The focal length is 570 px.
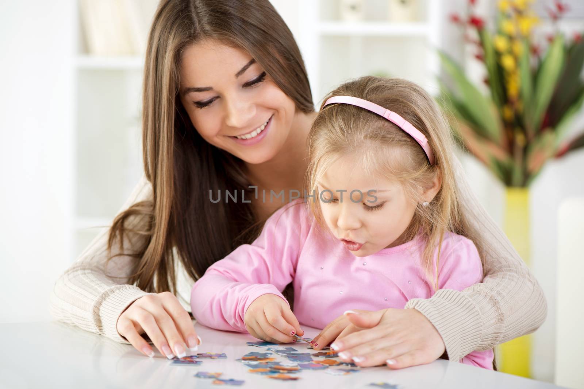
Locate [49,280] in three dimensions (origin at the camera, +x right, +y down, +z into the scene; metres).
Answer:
(-1.31, 0.47, 3.07)

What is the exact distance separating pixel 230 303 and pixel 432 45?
214cm

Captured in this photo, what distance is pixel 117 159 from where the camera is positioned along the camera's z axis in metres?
3.05

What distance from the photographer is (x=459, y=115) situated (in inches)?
100

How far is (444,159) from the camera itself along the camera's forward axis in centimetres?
109

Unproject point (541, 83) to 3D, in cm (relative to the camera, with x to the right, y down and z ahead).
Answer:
(106, -47, 242)

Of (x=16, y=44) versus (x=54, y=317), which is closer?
(x=54, y=317)

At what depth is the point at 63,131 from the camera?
2.89 m

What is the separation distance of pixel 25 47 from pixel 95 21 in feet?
1.33

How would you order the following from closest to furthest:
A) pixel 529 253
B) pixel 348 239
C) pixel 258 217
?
1. pixel 348 239
2. pixel 258 217
3. pixel 529 253

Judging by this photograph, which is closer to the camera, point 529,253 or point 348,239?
point 348,239

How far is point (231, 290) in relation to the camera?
3.49 ft

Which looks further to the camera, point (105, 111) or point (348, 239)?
point (105, 111)

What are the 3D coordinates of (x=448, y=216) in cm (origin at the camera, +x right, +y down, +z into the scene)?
(31, 4, 111)

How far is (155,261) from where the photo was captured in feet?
4.25

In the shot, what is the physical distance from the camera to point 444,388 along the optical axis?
2.29 feet

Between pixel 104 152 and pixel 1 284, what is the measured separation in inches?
35.8

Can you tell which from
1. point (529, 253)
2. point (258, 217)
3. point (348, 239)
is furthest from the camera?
point (529, 253)

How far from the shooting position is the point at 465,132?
259cm

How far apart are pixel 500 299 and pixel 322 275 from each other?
354 mm

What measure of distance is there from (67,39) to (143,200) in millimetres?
1825

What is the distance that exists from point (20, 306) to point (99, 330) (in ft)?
7.87

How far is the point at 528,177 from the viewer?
2553 mm
